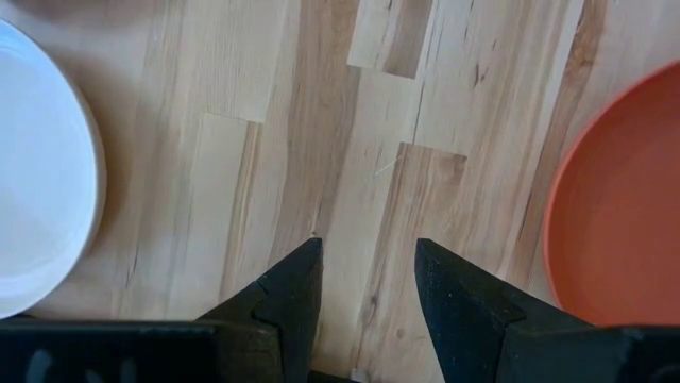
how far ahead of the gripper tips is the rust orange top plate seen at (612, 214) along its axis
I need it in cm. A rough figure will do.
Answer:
Approx. 10 cm
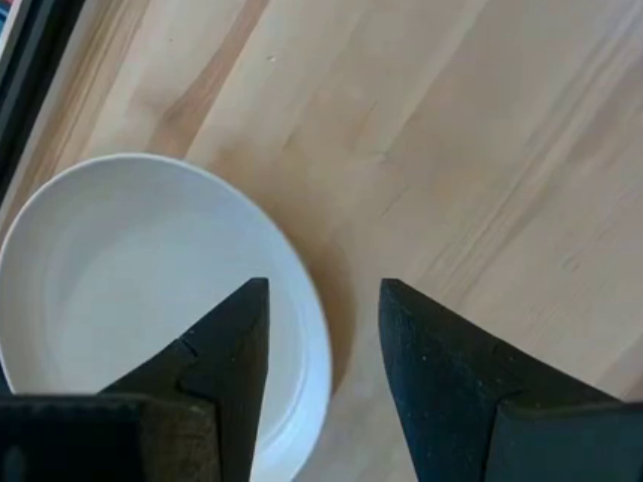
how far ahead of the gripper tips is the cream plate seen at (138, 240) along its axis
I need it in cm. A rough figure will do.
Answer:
Approx. 16 cm
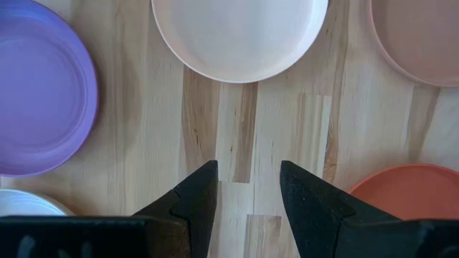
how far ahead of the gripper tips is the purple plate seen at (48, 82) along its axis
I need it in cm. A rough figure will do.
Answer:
Approx. 18 cm
